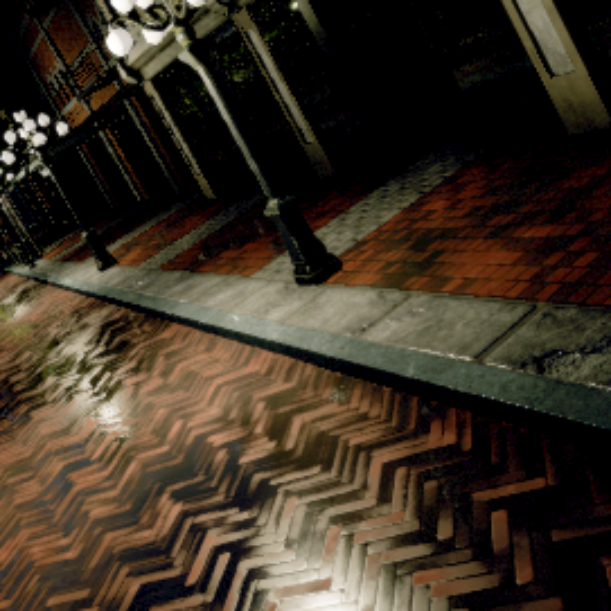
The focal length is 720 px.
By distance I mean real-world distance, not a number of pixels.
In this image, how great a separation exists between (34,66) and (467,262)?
79.4 feet

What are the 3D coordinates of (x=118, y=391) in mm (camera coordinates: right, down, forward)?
(-2022, 903, 7738)

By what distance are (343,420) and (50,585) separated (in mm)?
2218

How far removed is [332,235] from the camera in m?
8.51

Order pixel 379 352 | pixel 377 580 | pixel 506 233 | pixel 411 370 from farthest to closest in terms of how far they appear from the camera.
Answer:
pixel 506 233 → pixel 379 352 → pixel 411 370 → pixel 377 580

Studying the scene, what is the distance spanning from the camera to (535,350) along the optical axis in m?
4.43

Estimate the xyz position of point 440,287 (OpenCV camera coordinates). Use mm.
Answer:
(999, -173, 5860)

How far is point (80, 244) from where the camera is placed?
837 inches

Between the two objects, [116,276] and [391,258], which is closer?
[391,258]

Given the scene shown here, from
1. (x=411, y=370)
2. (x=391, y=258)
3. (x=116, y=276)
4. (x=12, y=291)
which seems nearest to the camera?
(x=411, y=370)

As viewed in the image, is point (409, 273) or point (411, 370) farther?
point (409, 273)

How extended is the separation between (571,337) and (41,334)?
1018 cm

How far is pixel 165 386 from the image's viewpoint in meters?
7.18

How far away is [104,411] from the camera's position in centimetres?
738

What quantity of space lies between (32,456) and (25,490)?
2.43ft

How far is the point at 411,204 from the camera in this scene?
820 cm

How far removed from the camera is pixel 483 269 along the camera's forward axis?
5.77m

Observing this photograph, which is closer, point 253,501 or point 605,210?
point 253,501

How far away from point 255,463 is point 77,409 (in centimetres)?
352

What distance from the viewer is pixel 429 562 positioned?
142 inches

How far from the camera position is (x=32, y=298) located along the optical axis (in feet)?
55.9

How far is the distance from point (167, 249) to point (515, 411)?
9761 mm

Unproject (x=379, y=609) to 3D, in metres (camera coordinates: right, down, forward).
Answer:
(0.28, 1.28, 3.49)
